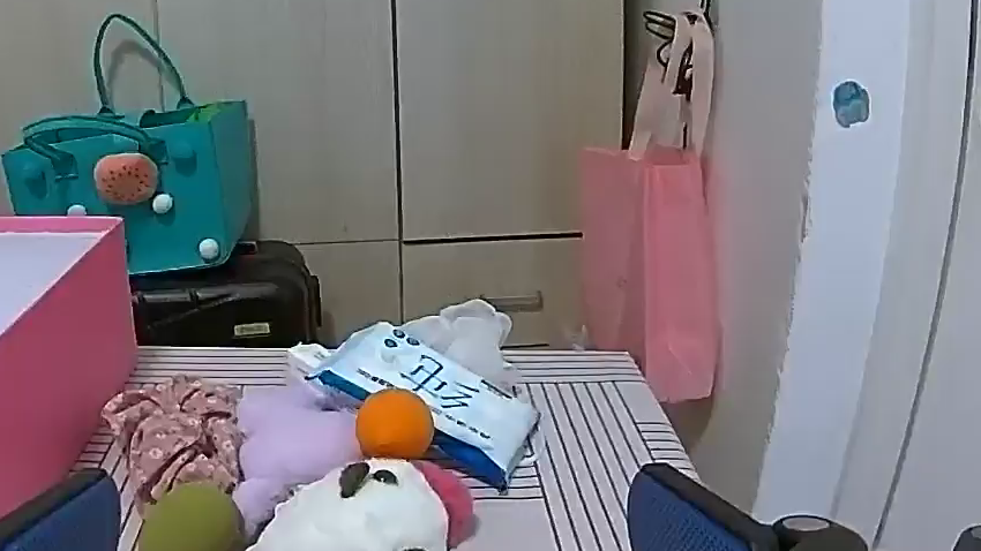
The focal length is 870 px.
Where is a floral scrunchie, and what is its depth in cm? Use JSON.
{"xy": [170, 427], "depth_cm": 43.0}
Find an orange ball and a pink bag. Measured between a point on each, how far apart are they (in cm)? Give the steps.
Orange ball: at (395, 423), depth ≈ 41.9 cm
Pink bag: at (649, 258), depth ≈ 85.6 cm
Difference in the image plane ≈ 29.1 cm
Depth difference = 85.6 − 41.9 = 43.7 cm
Distance = √(difference in the image plane² + depth difference²) = √(29.1² + 43.7²) = 52.5 cm
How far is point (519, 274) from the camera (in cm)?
132.9
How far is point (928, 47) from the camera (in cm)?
57.3
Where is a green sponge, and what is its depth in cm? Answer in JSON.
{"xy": [186, 529], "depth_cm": 37.5}
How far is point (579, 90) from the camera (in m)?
1.231
